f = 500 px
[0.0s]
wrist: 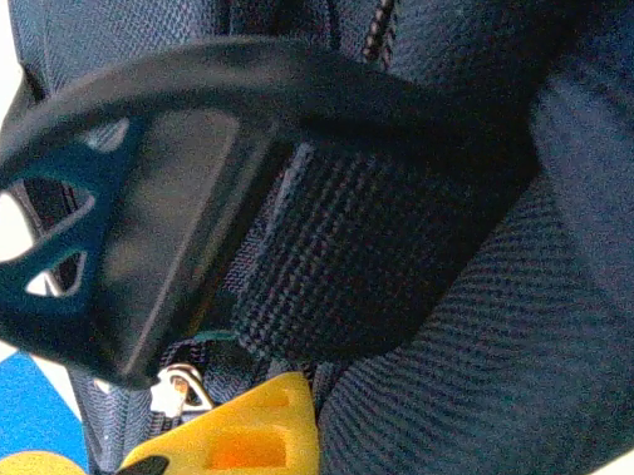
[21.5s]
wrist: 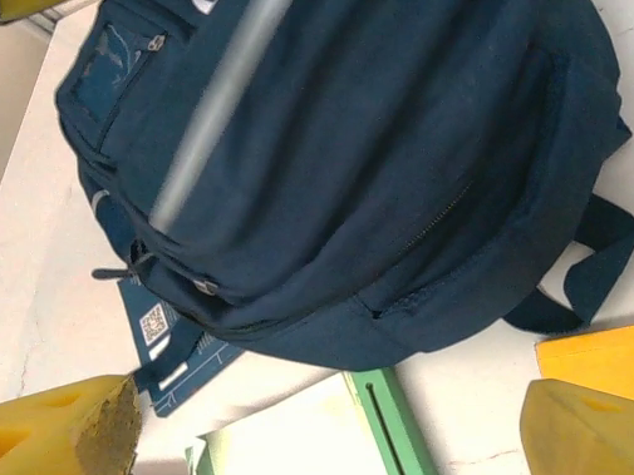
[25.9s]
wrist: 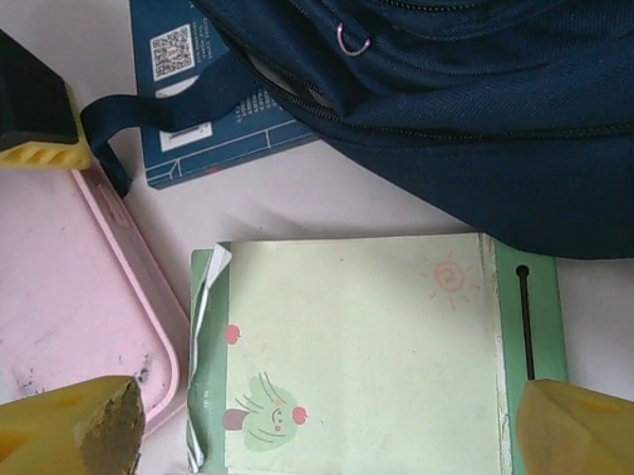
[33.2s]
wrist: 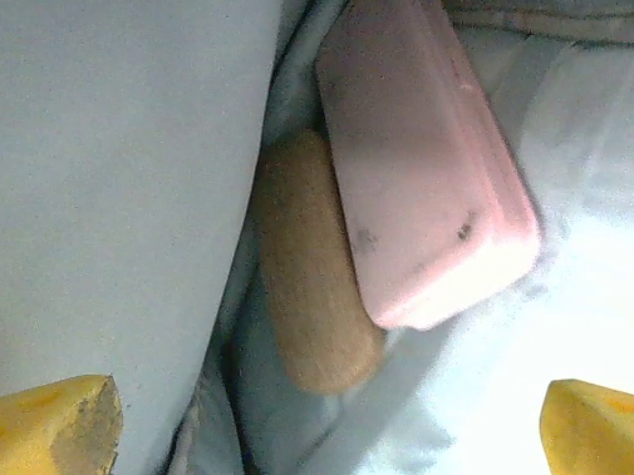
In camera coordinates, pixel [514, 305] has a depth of 198 millimetres.
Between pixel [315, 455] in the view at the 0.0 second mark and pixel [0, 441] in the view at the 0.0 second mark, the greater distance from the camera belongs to pixel [0, 441] in the view at the 0.0 second mark.
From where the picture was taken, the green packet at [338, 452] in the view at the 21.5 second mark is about 270 millimetres away.
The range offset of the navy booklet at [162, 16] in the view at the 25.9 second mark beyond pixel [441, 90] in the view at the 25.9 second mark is 123 millimetres.
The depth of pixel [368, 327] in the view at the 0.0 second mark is 67 millimetres.
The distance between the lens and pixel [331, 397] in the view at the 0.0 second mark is 73 millimetres.
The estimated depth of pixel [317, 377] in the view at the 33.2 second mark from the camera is 246 millimetres.
